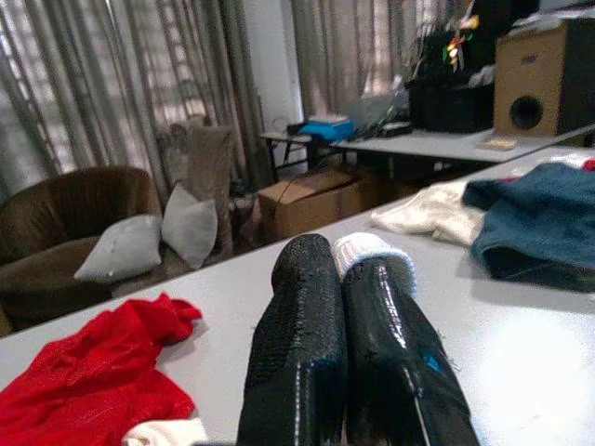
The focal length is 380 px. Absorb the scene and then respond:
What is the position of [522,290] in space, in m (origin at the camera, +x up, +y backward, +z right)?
(-0.083, -0.477, 0.282)

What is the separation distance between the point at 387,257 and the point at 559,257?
48.1cm

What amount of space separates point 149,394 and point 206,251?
3.242ft

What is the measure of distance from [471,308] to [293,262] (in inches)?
17.55

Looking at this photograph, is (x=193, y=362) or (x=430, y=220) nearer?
(x=193, y=362)

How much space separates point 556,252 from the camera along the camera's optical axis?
1.543ft

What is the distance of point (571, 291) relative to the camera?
1.502 feet

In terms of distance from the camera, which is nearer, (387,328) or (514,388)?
(387,328)

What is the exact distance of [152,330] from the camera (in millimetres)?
438

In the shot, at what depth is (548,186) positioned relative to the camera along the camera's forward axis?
1.835 feet

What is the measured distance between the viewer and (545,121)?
115.0cm

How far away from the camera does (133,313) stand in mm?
434

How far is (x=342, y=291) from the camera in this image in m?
0.079

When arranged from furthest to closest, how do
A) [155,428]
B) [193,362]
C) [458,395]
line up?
[193,362] > [155,428] > [458,395]

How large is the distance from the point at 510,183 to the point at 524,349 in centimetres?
32.3

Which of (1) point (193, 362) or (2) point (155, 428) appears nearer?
(2) point (155, 428)

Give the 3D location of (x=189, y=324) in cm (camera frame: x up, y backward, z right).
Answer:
(-12.8, -48.2, -14.1)

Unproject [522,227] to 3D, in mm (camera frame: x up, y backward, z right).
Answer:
(-4, -545, 323)

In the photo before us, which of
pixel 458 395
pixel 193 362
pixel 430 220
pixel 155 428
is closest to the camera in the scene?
pixel 458 395

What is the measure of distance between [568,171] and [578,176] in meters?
0.027

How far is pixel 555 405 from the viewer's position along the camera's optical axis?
0.325 metres

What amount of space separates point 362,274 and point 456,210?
26.44 inches

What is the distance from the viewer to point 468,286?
0.505m
